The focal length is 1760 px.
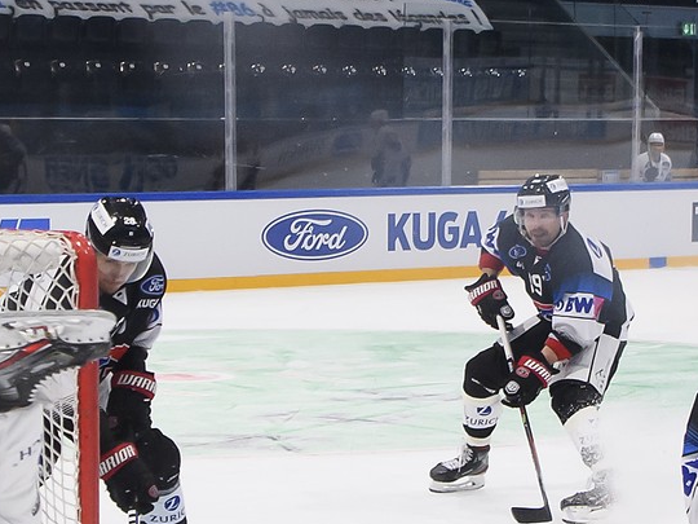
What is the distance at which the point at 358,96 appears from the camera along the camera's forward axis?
44.8ft

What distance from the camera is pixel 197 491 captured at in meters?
5.95

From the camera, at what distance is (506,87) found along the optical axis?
1416 centimetres

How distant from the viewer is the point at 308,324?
420 inches

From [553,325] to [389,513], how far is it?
806 mm

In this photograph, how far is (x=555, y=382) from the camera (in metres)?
5.69

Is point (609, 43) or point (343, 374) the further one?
point (609, 43)

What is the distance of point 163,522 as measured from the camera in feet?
15.8

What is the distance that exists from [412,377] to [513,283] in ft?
14.5

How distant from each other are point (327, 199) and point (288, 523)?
7.90 metres

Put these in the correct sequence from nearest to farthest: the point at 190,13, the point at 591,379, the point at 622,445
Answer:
the point at 591,379 → the point at 622,445 → the point at 190,13

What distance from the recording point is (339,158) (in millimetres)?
13478

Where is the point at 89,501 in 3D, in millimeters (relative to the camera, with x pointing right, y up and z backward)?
(-571, -527, -3863)

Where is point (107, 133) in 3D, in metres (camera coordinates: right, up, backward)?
(-1.72, 0.91, -12.59)

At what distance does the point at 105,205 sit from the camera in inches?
177

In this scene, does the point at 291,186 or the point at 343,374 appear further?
the point at 291,186

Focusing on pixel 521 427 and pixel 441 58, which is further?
pixel 441 58

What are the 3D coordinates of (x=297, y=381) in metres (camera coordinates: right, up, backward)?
(-0.25, -0.57, -8.43)

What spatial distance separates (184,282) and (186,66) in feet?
5.81

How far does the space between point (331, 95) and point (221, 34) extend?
38.3 inches

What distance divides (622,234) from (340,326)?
15.1 feet

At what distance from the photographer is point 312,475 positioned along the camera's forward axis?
6176 millimetres

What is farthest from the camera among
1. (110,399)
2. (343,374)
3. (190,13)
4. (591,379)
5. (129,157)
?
(190,13)
